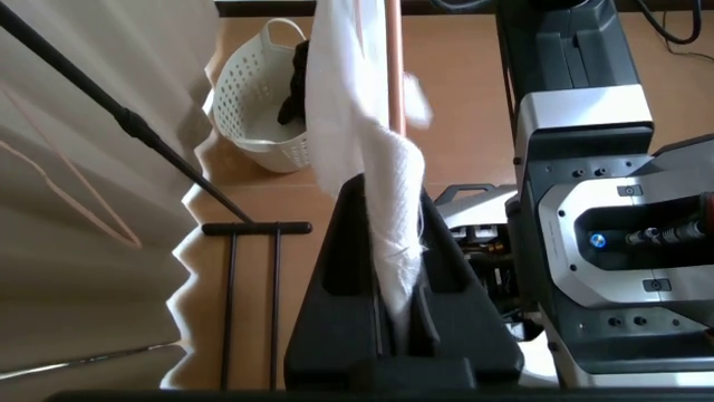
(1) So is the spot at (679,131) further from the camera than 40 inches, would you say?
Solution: yep
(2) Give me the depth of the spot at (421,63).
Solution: ~1.508 meters
